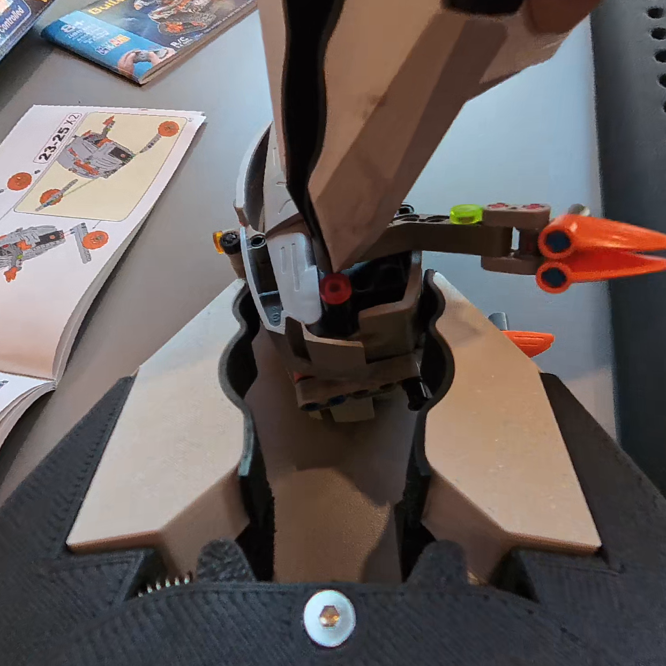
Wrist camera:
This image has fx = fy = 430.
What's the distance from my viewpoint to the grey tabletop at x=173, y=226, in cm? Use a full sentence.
Looking through the camera, the grey tabletop at x=173, y=226 is about 22.8 cm away.
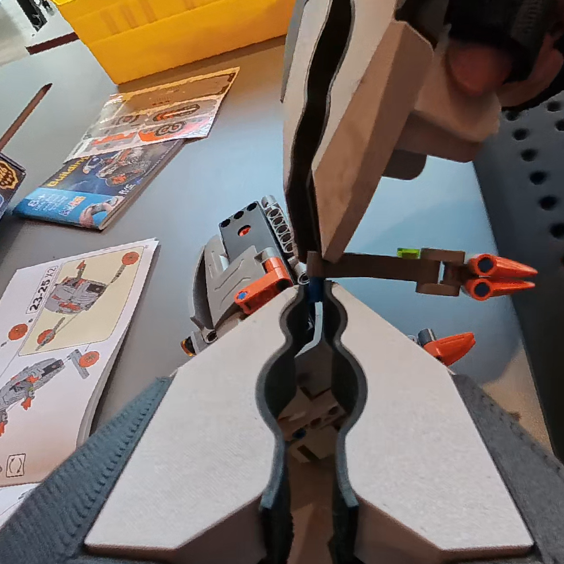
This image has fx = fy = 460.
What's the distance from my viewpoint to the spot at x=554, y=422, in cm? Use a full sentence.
Looking through the camera, the spot at x=554, y=422 is about 17.0 cm away.
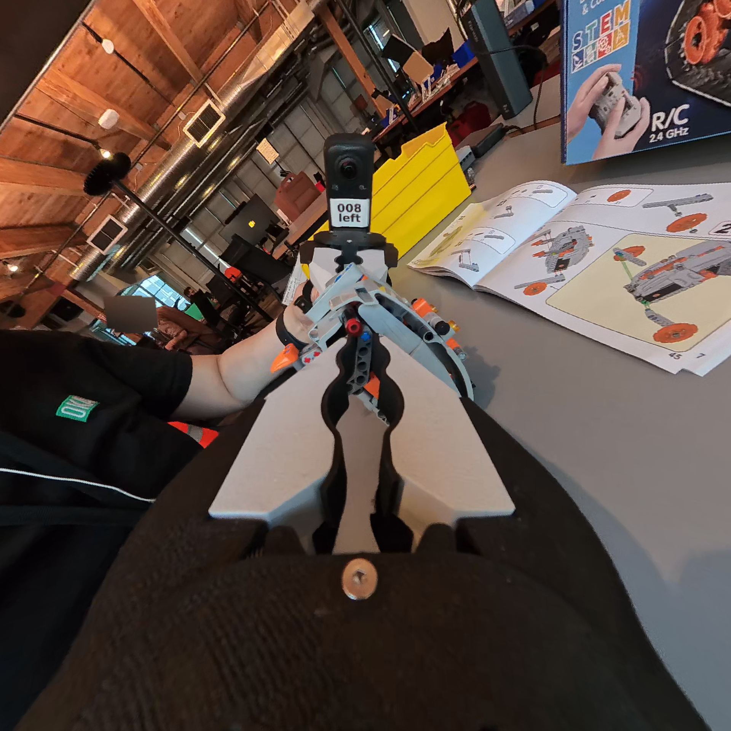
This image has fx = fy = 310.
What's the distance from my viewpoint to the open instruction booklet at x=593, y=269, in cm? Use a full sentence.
Looking through the camera, the open instruction booklet at x=593, y=269 is about 21.1 cm away.
